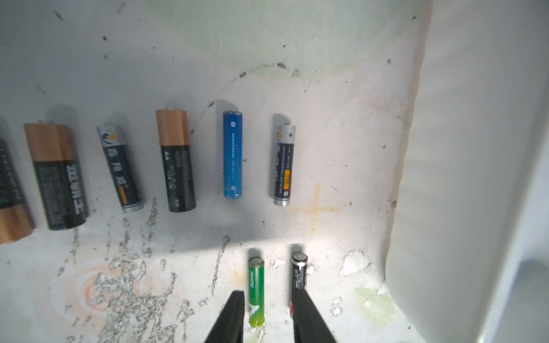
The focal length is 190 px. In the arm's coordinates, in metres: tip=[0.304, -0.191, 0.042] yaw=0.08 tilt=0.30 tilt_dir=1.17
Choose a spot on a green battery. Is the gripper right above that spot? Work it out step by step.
Green battery: at (256, 263)
Going straight down, the gripper lands at: (263, 253)
Offset right in the image ≈ -0.005 m
Offset up in the image ≈ -0.003 m
Image right, in the arm's axes = (cos(yaw), sin(yaw)) = (cos(0.08), sin(0.08)) = (0.997, 0.080)
Image up, in the arm's axes = (-sin(yaw), cos(yaw)) = (-0.080, 0.997)
Move = offset right × image right + offset up × image up = -0.005 × (0.997, 0.080) + (-0.003) × (-0.080, 0.997) = (-0.005, -0.003) m
Goal = tip + move = (0.304, -0.191) + (-0.005, -0.003) = (0.299, -0.194) m
Length of the move = √((-0.005)² + (-0.003)²) = 0.006 m
Lined up (within 0.02 m)? 0.006 < 0.02, so yes
